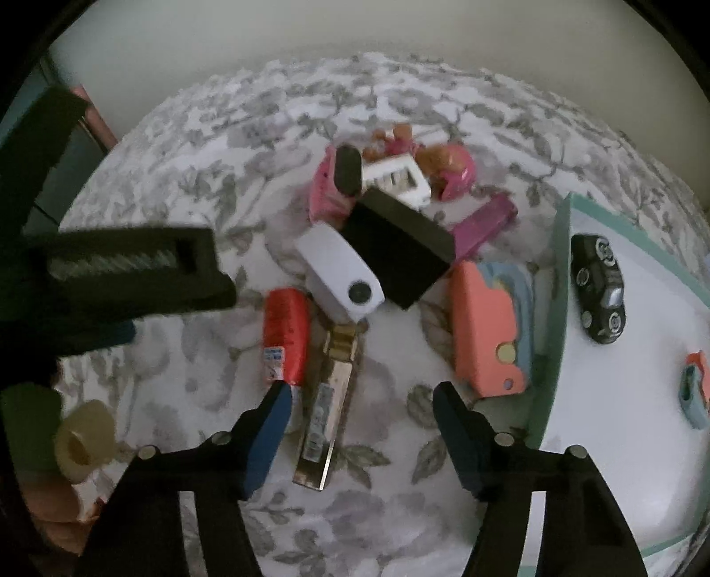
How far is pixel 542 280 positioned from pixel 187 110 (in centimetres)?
57.5

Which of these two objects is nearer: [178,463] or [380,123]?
[178,463]

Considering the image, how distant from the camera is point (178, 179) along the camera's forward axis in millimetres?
224

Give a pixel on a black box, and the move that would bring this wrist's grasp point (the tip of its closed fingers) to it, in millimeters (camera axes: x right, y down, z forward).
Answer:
(400,251), offset (16, -63, -14)

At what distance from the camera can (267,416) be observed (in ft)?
0.280

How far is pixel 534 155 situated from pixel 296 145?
8.52 inches

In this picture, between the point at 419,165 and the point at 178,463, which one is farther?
the point at 419,165

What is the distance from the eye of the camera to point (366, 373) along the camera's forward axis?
0.139 metres

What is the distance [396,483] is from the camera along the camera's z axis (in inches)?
4.63

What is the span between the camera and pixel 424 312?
0.146 m

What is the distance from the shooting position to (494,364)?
113 mm

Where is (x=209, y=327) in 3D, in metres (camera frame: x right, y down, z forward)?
(-0.098, 0.010, 0.159)

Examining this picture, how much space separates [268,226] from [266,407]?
135 millimetres

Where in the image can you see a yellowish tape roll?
(84, 437)

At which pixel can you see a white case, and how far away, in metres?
(340, 278), 0.110 metres

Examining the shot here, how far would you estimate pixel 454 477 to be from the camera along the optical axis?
115mm

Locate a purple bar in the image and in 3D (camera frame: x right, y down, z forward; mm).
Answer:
[484, 224], at (77, -55, 151)

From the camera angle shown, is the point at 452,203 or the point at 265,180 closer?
the point at 452,203

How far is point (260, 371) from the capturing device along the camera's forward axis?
145mm

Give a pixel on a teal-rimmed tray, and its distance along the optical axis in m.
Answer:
[559, 284], 0.123 m

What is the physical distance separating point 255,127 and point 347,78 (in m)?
0.144

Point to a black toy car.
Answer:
(597,289)

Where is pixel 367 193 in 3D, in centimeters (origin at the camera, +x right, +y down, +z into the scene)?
(0.3, -5.3, 11.4)
